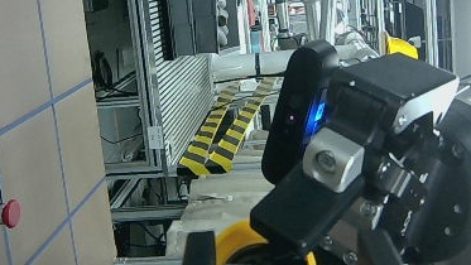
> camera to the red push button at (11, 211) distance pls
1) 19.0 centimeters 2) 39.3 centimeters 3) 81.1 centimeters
3)
